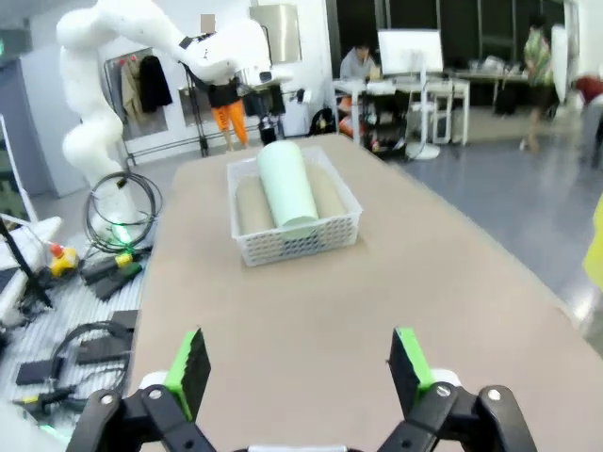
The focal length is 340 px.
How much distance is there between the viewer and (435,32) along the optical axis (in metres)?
2.647

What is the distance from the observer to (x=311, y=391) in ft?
1.187

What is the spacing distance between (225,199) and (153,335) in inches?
16.96

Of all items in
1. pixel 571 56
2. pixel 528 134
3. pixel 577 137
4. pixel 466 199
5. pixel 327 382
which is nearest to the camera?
pixel 327 382

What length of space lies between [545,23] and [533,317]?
150.06 inches

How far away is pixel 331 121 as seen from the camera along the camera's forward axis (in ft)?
12.570

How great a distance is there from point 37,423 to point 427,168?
3145 millimetres

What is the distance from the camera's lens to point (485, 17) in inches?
145.07

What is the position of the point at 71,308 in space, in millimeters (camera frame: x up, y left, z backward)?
(-189, 606, -737)

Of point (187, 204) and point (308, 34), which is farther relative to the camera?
point (308, 34)

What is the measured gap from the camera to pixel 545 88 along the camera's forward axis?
2753mm

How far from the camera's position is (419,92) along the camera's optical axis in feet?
9.635

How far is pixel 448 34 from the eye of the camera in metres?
3.789

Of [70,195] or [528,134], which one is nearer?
[528,134]

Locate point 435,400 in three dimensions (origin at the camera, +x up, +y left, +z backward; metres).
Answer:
(-0.049, -0.040, -0.089)

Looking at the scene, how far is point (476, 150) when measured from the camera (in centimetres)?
322.6

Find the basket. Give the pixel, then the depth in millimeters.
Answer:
[297,243], 552 millimeters

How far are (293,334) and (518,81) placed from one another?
5.620 m
